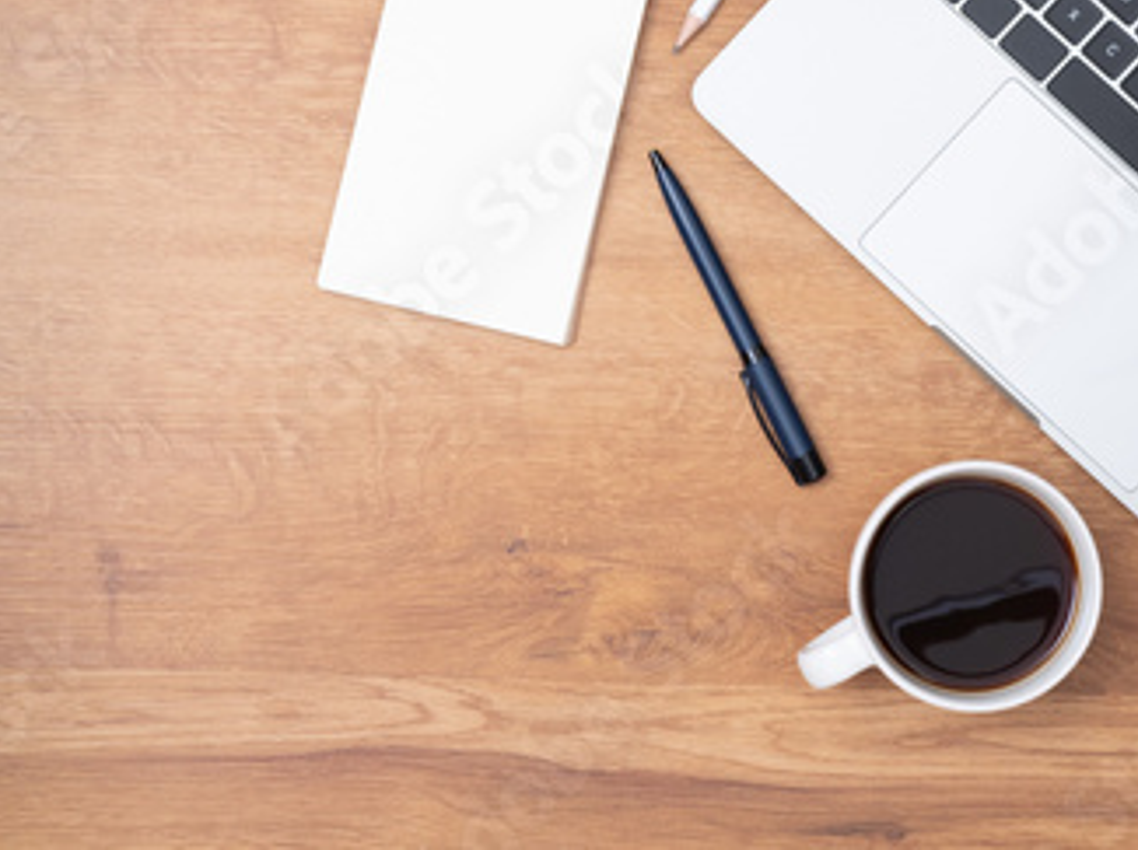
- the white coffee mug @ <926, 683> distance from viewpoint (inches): 26.8
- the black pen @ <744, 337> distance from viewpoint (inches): 28.7
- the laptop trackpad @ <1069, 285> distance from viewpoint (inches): 28.1
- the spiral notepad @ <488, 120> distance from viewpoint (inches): 29.4
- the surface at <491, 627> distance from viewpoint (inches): 29.1
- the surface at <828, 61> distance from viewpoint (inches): 28.6
